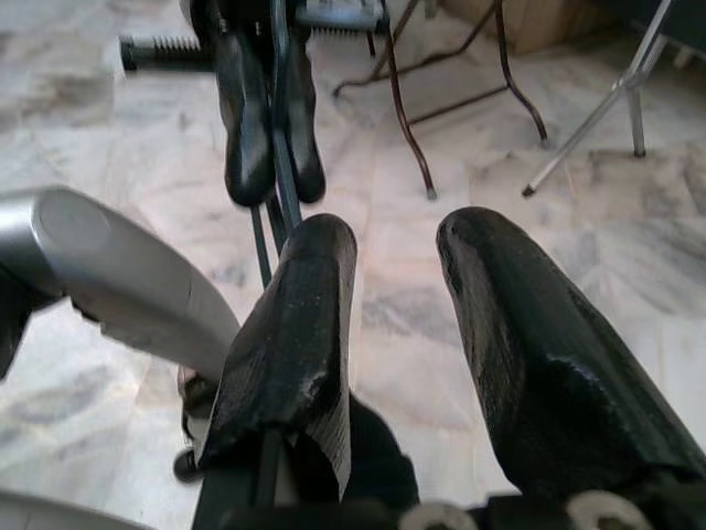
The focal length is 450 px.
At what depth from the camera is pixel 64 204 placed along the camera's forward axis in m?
0.324

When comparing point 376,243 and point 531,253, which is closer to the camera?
point 531,253

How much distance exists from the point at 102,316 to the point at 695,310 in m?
1.113

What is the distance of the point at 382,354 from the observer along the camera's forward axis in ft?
3.028

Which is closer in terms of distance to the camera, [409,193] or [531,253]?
[531,253]

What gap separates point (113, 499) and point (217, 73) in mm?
850

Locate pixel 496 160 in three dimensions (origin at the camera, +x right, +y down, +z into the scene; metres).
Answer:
(0.416, -0.291, 1.272)

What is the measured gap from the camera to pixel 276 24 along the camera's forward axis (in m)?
0.167

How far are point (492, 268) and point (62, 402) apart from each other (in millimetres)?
1043

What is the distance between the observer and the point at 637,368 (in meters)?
0.067

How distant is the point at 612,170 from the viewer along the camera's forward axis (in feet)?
4.036

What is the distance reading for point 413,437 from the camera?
821 millimetres

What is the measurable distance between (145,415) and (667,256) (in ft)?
3.945

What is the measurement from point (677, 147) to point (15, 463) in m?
1.779

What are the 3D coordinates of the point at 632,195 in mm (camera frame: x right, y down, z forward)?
(742, -174, 1165)

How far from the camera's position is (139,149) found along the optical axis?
1335 mm

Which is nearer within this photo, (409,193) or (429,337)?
(429,337)

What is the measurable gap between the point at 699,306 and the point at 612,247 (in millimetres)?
210

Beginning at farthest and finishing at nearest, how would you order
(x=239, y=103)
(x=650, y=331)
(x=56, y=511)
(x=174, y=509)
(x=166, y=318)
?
(x=650, y=331) > (x=174, y=509) > (x=166, y=318) > (x=56, y=511) > (x=239, y=103)

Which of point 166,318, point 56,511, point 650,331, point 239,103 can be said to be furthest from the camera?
point 650,331

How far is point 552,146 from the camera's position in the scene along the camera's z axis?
1303mm

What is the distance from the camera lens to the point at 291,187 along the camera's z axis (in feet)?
0.509

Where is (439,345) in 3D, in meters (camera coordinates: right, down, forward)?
(0.182, 0.175, 0.927)
